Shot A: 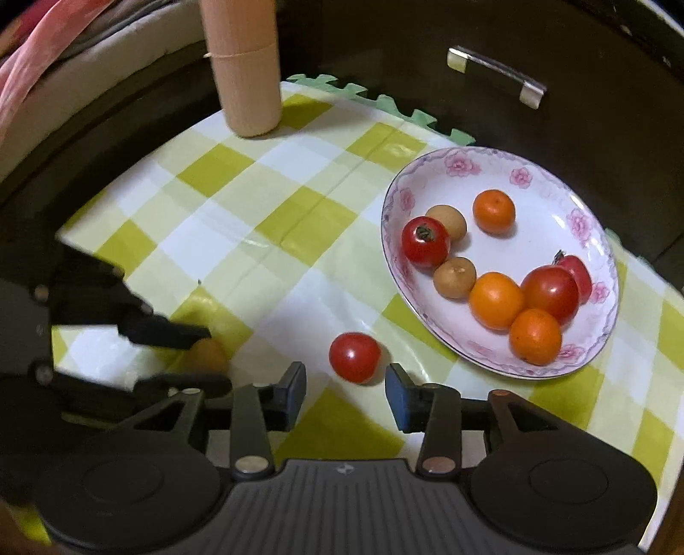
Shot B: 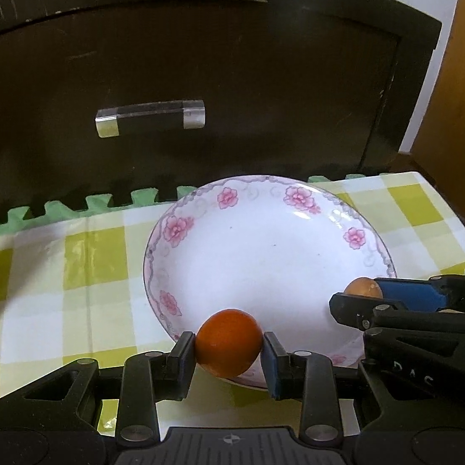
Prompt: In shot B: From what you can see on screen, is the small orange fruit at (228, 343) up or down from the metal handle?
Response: Down.

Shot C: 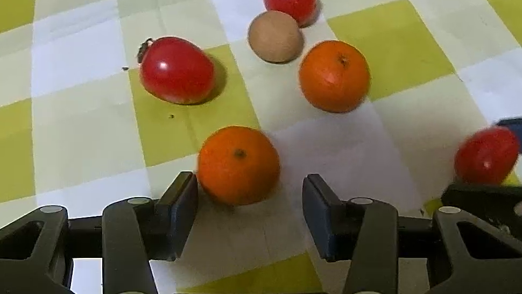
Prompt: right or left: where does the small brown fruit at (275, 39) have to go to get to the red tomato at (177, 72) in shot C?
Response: Left.

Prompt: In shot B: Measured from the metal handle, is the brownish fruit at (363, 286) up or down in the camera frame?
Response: Down.

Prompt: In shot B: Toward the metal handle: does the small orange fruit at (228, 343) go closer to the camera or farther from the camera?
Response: Farther.

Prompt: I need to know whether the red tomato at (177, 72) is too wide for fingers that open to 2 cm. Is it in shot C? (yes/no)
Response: Yes.

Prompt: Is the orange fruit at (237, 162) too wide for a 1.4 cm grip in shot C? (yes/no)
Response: Yes.

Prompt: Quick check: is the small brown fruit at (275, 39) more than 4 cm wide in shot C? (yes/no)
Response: No.

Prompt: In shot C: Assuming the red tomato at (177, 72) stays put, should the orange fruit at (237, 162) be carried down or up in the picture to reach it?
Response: Up.

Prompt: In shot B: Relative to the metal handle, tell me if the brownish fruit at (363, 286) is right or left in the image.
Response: Right.

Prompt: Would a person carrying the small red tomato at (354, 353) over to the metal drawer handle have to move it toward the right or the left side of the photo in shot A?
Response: Right.

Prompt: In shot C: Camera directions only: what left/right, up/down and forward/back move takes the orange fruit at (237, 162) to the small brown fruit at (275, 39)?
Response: Right 1.7 cm; up 5.2 cm; forward 4.3 cm.

